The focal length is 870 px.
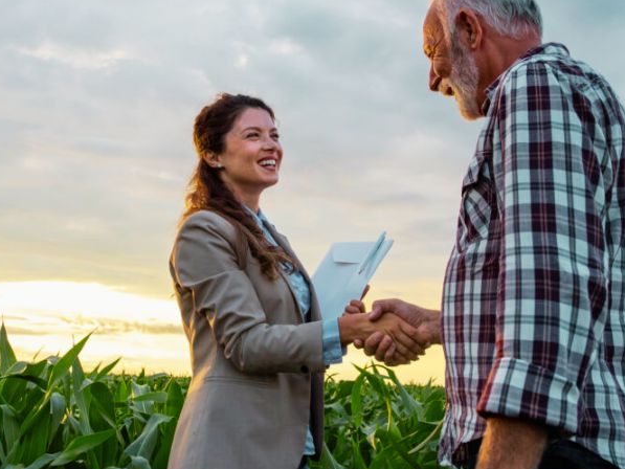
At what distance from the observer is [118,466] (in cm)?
297

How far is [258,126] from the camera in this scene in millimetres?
2963

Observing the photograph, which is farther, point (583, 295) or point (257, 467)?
point (257, 467)

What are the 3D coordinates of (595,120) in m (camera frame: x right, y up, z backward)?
(0.51, 0.20, -1.54)

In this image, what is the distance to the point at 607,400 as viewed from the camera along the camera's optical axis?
1520 mm

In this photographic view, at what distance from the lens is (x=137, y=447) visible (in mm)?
2907

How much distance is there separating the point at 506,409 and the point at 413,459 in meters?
1.48

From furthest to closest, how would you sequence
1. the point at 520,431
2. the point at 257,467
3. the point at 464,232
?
the point at 257,467 → the point at 464,232 → the point at 520,431

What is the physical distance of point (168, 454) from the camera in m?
2.92

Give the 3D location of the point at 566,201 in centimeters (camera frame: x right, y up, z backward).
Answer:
(43, 6, -145)

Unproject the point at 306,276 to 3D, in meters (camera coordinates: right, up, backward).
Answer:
(-0.02, -0.14, -2.79)

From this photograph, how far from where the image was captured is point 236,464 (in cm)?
231

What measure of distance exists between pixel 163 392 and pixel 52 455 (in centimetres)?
67

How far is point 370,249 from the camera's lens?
2806mm

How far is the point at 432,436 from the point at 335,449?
442mm

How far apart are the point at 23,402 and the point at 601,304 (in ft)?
7.99

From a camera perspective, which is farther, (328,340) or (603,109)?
(328,340)

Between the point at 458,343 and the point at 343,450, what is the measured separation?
2012 millimetres

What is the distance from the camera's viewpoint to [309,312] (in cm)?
275

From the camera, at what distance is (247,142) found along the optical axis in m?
2.90

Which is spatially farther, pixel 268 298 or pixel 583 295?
pixel 268 298

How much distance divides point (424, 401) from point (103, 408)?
103 inches

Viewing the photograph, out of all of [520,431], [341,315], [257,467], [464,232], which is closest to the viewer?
[520,431]
